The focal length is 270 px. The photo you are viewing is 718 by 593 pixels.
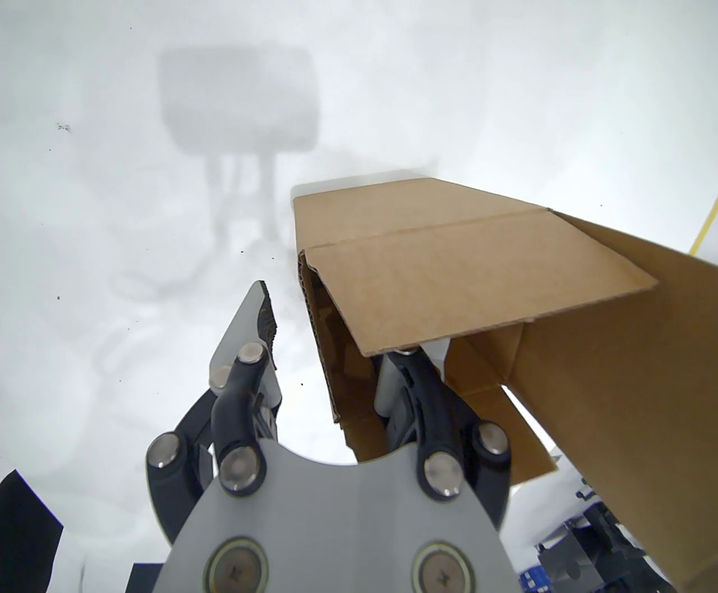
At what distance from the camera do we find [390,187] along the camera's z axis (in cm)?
13.9

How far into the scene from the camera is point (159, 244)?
15.1 centimetres

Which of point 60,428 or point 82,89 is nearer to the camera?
point 82,89

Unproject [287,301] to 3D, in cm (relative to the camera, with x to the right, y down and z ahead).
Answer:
(-4.1, 0.9, 18.3)

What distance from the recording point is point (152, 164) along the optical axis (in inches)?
5.23

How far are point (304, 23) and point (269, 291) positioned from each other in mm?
142

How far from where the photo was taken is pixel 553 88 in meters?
0.148

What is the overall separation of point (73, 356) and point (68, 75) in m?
0.168

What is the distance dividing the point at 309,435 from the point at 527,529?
12.914 feet

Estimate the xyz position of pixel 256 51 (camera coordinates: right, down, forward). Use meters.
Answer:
(-0.042, -0.110, 0.119)

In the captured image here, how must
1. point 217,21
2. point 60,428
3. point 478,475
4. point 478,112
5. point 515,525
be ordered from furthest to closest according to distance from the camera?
1. point 515,525
2. point 60,428
3. point 478,112
4. point 217,21
5. point 478,475

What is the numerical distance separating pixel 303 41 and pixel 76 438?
0.326 m

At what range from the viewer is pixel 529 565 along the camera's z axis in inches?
143.51

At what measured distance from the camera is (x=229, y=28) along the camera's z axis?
11.3 centimetres

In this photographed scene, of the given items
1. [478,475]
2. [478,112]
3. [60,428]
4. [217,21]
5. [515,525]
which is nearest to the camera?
[478,475]

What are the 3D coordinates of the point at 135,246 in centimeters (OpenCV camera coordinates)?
(-11.9, -2.4, 14.9)

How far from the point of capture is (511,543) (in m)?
2.787

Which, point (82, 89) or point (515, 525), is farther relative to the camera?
point (515, 525)

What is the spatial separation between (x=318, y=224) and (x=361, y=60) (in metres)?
0.094

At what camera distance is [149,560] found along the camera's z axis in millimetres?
329

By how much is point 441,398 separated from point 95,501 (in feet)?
1.255

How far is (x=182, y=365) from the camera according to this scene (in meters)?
0.193
